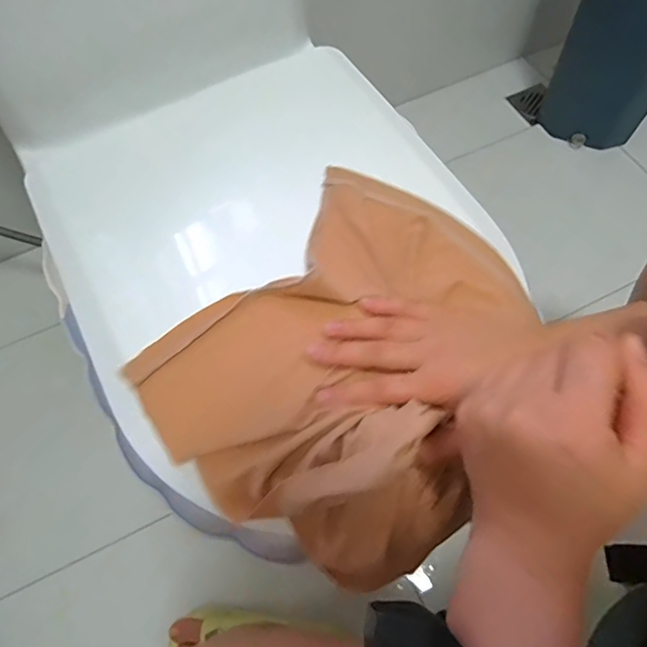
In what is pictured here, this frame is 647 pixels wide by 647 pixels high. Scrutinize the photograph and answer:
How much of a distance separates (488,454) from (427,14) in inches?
50.89

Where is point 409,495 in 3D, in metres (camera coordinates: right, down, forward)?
(0.053, 0.106, 0.306)

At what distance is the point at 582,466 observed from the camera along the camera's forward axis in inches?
7.91

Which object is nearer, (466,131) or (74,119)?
(74,119)

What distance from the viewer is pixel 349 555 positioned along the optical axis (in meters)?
0.309

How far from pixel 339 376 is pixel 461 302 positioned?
103 mm

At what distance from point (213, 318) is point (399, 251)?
152 millimetres

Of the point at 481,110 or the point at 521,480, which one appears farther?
the point at 481,110

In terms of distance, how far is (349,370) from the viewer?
0.339 metres

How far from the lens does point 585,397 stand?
0.206 meters

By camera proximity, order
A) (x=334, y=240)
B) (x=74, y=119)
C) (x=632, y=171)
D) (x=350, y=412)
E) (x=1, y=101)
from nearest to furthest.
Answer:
1. (x=350, y=412)
2. (x=334, y=240)
3. (x=1, y=101)
4. (x=74, y=119)
5. (x=632, y=171)

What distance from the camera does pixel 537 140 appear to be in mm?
1080

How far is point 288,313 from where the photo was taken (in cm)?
36.8

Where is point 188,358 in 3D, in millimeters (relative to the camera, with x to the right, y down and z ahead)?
(-96, 25, 354)

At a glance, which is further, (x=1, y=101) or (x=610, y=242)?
(x=610, y=242)

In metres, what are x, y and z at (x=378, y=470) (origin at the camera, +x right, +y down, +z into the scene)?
(0.031, 0.083, 0.281)

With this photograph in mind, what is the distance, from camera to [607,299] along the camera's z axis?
878 mm

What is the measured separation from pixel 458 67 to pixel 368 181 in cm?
107.2

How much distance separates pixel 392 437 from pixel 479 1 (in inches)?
49.00

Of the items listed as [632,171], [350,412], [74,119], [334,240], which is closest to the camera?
[350,412]

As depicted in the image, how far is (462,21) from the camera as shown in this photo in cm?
120.4

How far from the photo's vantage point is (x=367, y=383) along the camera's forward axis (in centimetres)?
32.9

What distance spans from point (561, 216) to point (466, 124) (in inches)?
13.54
